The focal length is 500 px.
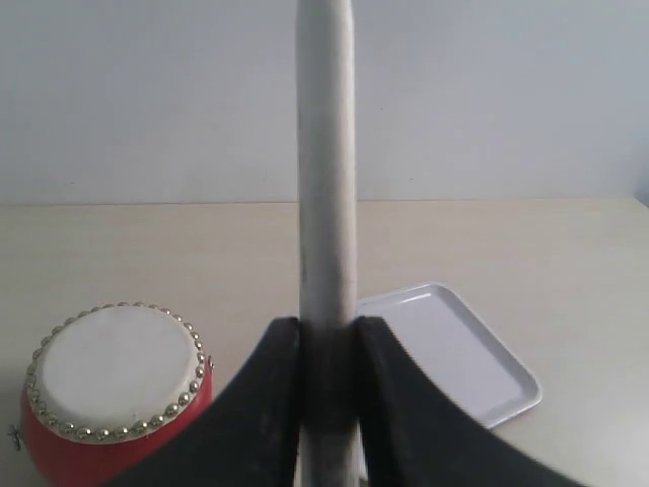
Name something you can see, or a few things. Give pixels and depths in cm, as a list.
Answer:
- drum (113, 397): 34.7 cm

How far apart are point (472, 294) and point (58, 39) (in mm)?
579

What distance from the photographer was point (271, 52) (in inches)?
23.95

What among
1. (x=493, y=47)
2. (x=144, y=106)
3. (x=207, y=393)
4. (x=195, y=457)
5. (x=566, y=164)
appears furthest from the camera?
(x=566, y=164)

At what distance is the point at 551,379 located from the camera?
580 mm

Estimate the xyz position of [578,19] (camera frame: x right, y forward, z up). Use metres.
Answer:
(0.358, 0.704, 0.281)

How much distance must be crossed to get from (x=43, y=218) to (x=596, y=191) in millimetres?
939

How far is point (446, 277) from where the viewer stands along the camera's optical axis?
2.264ft

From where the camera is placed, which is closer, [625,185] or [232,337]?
[232,337]

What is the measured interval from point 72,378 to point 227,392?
0.322 m

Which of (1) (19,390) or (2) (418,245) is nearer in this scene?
(1) (19,390)

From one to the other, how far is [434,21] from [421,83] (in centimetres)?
8.4

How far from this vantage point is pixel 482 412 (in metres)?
0.525

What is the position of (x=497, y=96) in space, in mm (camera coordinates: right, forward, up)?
(261, 749, 185)

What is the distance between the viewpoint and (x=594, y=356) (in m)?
0.624

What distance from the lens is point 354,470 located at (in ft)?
0.386

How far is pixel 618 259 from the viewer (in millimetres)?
814

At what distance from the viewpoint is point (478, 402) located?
533 mm
